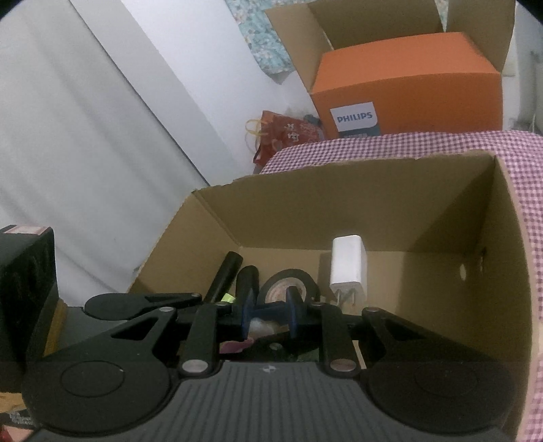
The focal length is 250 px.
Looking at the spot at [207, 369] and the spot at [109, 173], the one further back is the spot at [109, 173].
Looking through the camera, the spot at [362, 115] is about 0.464 m away.
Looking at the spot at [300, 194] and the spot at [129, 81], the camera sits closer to the spot at [300, 194].
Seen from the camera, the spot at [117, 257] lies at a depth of 0.984 m.
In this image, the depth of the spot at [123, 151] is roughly 0.931 m.
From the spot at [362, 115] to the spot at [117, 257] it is 1.080 m.
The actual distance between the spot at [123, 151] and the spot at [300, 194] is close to 1.021 m.
